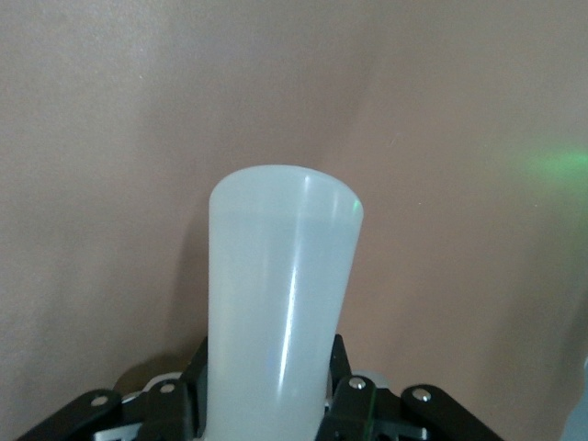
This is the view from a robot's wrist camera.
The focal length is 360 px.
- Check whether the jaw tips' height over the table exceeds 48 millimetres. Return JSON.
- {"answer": true}
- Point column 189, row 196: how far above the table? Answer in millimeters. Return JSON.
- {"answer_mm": 0}
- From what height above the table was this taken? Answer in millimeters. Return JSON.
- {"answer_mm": 236}
